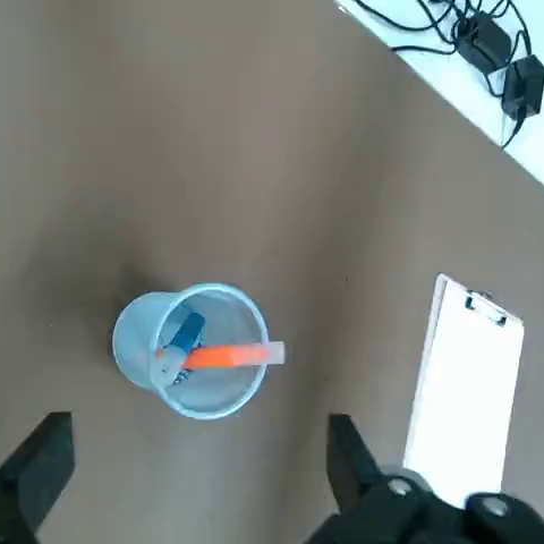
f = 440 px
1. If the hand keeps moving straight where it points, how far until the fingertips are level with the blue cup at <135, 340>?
6.2 in
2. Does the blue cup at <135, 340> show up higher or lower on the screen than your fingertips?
Higher
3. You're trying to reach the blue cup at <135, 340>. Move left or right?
Left
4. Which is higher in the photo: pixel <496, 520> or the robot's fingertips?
The robot's fingertips
